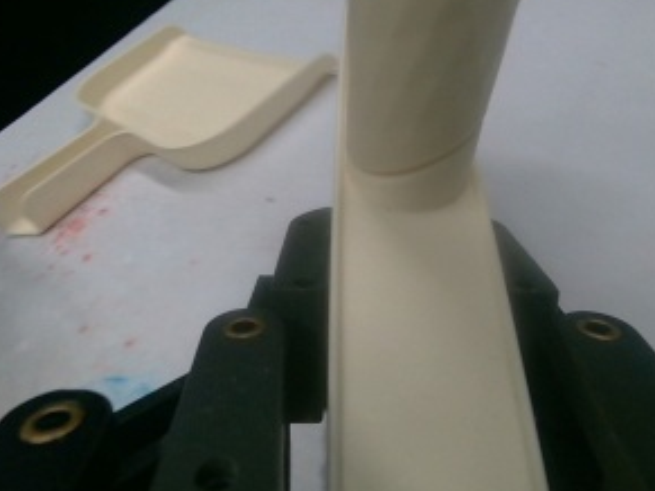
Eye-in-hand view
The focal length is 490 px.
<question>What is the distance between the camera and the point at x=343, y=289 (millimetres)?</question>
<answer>81</answer>
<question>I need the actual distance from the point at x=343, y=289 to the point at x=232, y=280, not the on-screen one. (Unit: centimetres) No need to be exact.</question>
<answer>13</answer>
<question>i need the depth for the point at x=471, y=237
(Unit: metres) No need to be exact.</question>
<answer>0.09</answer>
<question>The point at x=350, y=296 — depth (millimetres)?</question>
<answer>80</answer>
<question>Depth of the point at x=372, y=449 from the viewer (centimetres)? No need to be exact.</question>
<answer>6</answer>
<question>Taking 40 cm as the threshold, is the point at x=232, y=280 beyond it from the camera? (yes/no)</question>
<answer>No</answer>
